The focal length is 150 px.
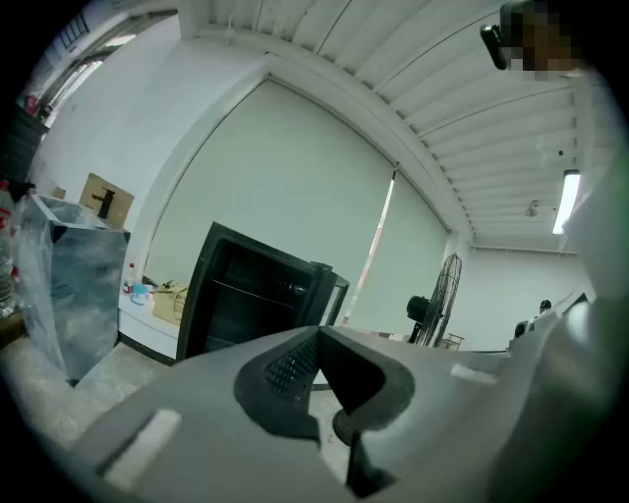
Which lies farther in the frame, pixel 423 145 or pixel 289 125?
pixel 423 145

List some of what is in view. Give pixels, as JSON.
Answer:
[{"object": "open fridge", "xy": [260, 295]}]

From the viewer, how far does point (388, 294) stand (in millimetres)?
1518

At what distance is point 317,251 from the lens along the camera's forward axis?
1168 millimetres

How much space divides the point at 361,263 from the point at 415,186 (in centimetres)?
136.6

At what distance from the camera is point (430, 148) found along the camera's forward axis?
4.217 ft

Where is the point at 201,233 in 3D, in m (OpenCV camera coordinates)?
(-0.758, -0.119, 0.849)

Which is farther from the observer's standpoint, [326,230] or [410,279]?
[410,279]

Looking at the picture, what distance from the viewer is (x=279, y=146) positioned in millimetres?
1012

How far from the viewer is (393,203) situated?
150.1 cm

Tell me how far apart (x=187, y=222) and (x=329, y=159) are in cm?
121.8

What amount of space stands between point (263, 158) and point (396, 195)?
1426mm

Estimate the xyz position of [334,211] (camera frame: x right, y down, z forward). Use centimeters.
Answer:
(16.2, -33.0, 121.0)

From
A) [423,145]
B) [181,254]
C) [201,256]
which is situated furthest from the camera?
[423,145]

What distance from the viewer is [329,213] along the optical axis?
3.916 ft

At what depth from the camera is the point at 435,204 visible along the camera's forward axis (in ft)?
5.92

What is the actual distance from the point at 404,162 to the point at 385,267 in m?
1.29

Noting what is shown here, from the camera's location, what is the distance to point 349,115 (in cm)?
119.7
